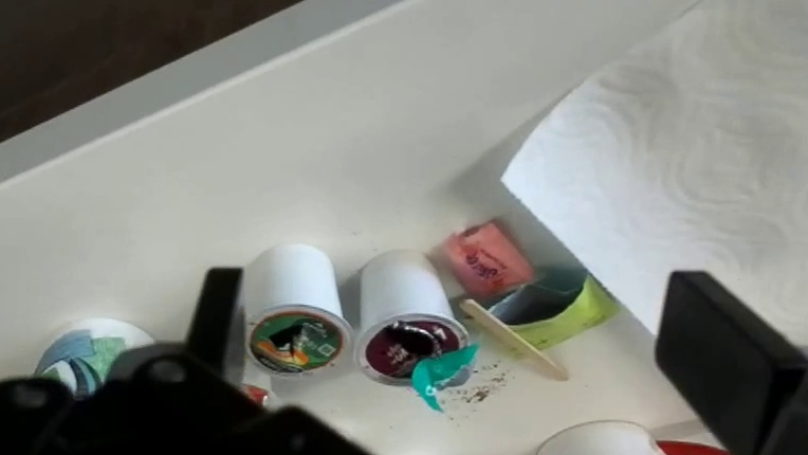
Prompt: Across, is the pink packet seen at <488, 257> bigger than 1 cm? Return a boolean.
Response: true

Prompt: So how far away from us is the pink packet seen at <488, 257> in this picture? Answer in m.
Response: 0.352 m

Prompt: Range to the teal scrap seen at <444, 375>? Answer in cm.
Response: 34.1 cm

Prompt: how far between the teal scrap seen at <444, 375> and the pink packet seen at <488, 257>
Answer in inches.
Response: 2.2 in

